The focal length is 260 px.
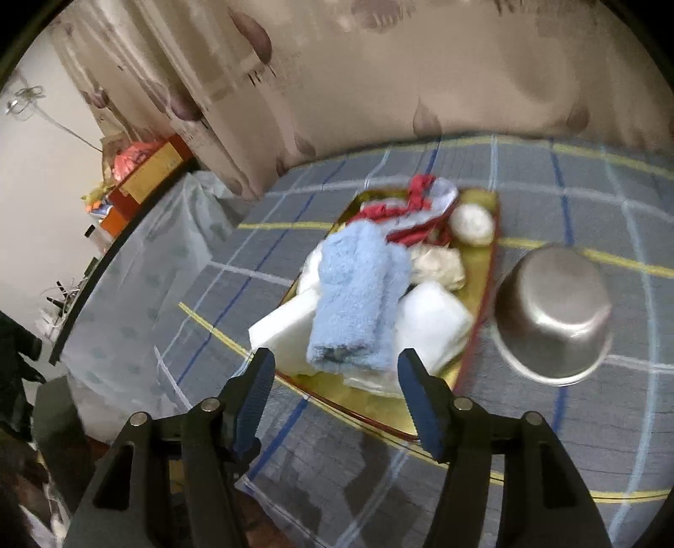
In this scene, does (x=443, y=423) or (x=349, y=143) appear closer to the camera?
(x=443, y=423)

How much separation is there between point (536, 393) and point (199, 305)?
0.490 m

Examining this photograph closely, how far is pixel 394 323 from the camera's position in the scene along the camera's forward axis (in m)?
0.168

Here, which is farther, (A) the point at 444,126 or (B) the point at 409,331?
(A) the point at 444,126

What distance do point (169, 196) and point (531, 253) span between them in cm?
99.6

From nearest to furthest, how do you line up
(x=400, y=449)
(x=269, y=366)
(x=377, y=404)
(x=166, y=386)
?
(x=269, y=366), (x=400, y=449), (x=377, y=404), (x=166, y=386)

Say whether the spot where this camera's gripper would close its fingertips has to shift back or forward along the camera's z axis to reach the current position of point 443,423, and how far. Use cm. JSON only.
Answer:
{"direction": "back", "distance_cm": 6.2}

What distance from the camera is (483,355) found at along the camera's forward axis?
178 millimetres

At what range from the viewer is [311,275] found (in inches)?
9.33

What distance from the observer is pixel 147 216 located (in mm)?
695

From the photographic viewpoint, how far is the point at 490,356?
17.5cm

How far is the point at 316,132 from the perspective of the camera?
0.486 meters

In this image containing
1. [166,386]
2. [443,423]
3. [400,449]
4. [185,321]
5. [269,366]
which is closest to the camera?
[443,423]

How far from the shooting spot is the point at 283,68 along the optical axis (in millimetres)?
336

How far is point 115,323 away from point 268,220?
69.5 cm

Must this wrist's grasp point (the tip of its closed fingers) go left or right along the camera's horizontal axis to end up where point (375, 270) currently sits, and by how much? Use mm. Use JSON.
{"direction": "right", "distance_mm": 24}

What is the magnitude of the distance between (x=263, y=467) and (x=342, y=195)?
405 millimetres

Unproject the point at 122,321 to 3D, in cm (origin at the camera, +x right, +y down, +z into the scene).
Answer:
(-74.2, 12.1, 66.9)

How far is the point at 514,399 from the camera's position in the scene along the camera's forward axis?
144 mm

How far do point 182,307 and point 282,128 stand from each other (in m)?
0.465

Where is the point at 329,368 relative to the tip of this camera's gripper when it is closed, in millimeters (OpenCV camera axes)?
(-6, 22, 47)

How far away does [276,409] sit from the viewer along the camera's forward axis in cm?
22.9

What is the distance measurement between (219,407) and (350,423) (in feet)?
0.492

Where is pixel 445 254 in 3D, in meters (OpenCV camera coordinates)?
(0.095, -0.028, 0.211)

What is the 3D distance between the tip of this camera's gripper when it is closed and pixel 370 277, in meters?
0.061

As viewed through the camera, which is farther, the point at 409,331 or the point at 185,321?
the point at 185,321

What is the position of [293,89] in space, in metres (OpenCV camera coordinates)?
(-0.081, -0.373, 0.385)
